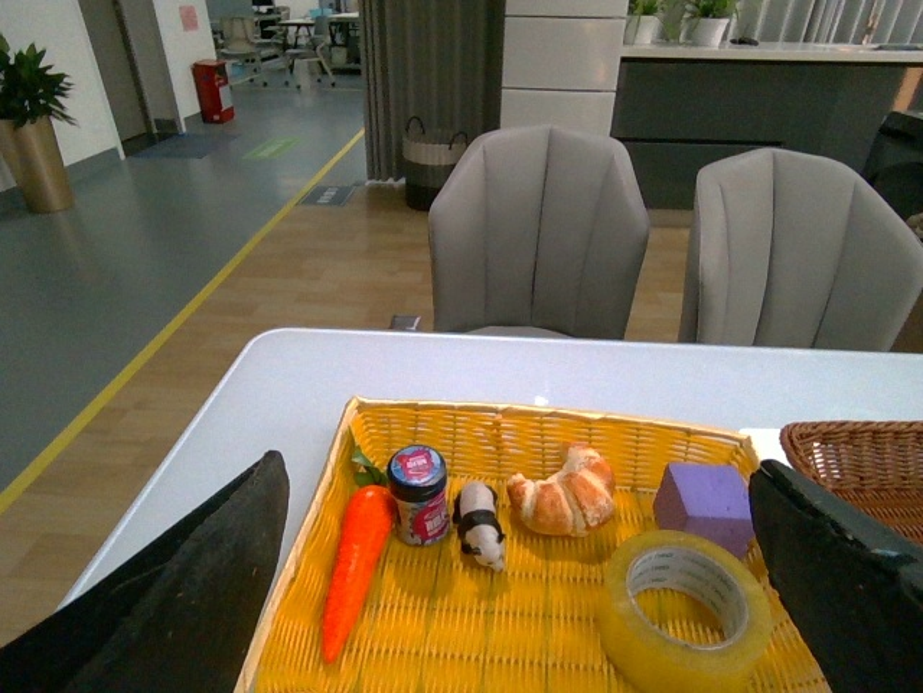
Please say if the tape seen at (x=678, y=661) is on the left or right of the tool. Right.
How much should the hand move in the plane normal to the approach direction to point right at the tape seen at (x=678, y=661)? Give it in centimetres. Right: 13.0cm, down: 28.2cm.
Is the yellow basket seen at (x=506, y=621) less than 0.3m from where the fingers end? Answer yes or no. No.
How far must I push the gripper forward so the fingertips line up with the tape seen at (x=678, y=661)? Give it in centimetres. 13.9cm.
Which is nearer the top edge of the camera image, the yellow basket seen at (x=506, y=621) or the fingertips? The fingertips.
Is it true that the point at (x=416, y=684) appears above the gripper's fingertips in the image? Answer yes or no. No.
